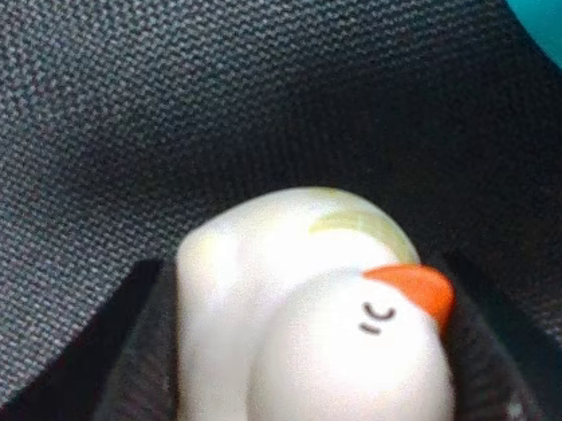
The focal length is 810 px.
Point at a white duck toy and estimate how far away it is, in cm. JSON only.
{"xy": [302, 342], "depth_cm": 9.7}
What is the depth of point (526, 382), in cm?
8.5
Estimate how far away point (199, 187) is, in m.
0.14
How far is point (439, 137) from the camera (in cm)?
14.4
